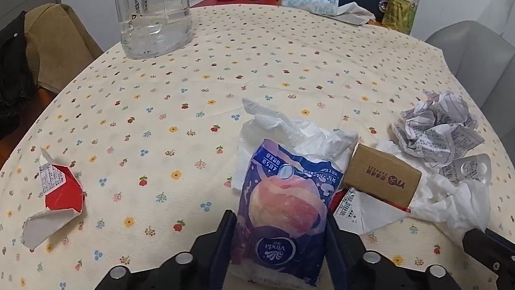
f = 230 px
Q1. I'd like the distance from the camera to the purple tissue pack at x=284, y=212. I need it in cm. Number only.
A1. 10.2

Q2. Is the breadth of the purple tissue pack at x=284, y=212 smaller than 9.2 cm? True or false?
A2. true

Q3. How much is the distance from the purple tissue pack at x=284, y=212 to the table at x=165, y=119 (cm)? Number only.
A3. 14.9

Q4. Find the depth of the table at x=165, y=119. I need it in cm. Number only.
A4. 19.0

